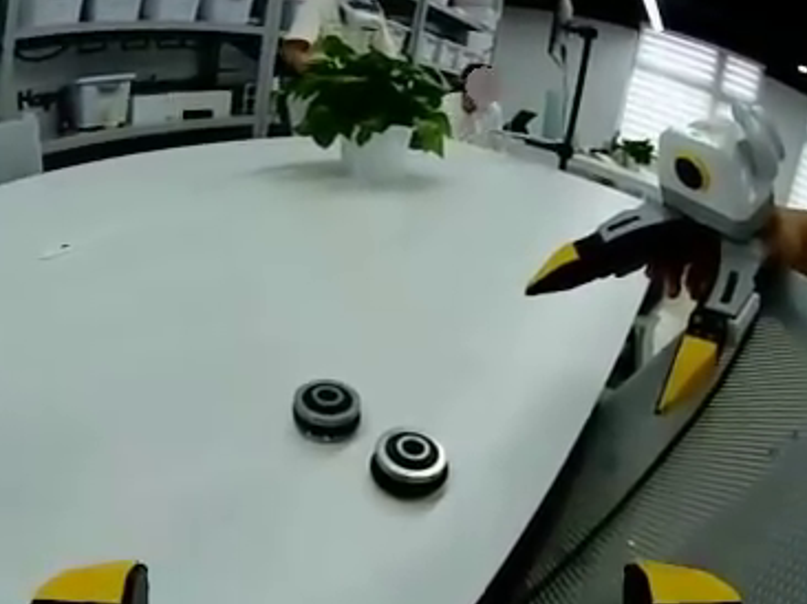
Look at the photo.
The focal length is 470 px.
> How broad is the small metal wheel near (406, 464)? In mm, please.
43 millimeters
